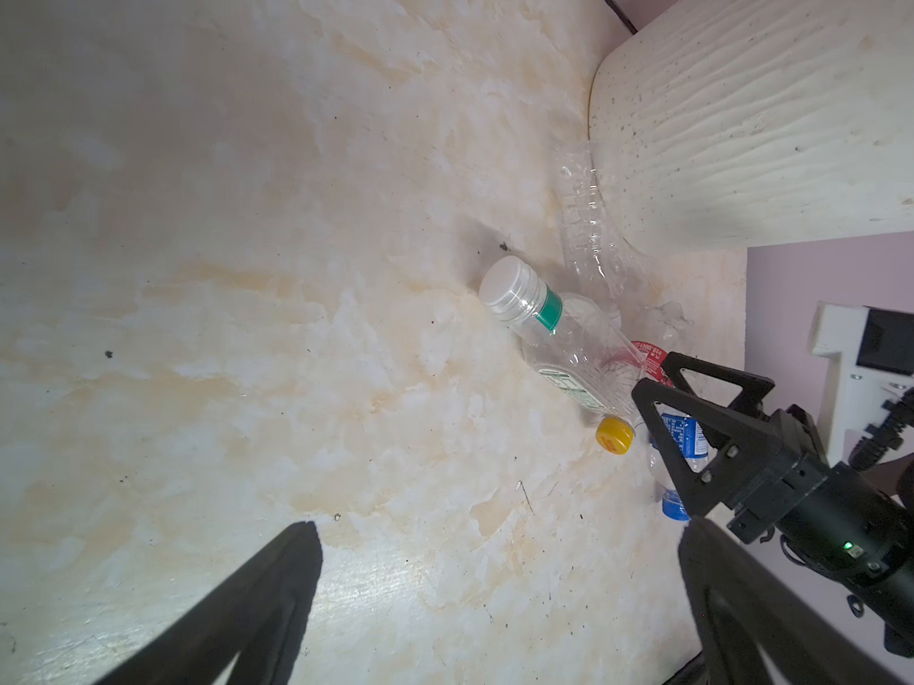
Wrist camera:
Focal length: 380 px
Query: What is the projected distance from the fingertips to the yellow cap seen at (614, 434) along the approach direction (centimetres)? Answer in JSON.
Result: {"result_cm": 19.6}
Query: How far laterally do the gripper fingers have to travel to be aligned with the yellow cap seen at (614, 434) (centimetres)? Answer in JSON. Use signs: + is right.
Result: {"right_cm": 10.5}
